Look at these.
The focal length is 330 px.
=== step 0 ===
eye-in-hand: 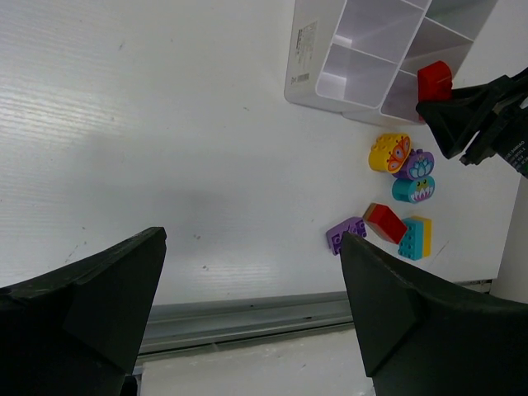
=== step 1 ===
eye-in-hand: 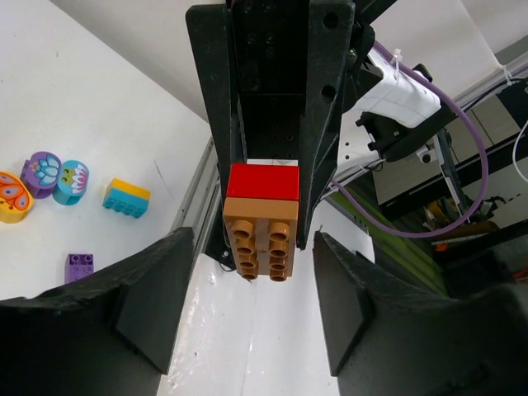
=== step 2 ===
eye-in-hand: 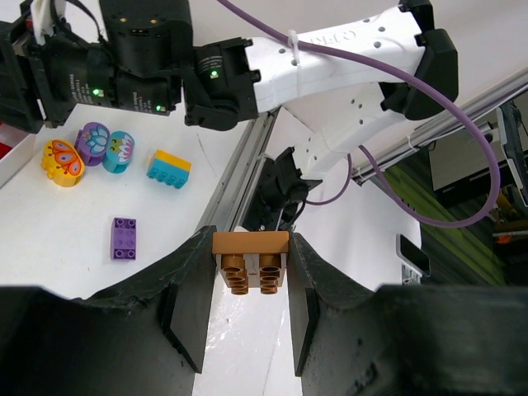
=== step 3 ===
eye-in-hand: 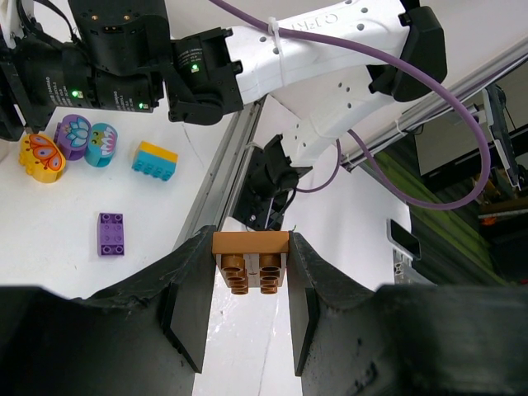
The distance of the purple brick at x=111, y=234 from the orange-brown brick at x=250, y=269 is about 36.8 cm.
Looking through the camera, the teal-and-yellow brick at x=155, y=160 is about 52.7 cm away.
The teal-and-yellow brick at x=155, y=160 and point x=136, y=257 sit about 15.7 cm from each other.
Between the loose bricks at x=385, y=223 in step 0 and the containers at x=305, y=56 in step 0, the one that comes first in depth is the containers.
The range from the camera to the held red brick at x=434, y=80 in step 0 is 36.6 cm.
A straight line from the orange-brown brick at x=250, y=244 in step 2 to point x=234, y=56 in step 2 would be 25.9 cm long.
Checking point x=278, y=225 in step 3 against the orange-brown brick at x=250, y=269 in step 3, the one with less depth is the orange-brown brick at x=250, y=269 in step 3.
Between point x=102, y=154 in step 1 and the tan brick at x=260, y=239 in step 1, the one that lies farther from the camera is point x=102, y=154 in step 1.
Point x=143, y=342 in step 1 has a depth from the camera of 9.5 cm.
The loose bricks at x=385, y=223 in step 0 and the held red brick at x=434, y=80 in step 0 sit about 20.5 cm from each other.
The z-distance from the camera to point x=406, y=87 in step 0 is 41.6 cm.
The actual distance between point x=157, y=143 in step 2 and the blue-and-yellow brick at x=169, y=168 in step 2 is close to 7.8 cm.
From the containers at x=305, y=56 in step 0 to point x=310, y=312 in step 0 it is 35.9 cm.
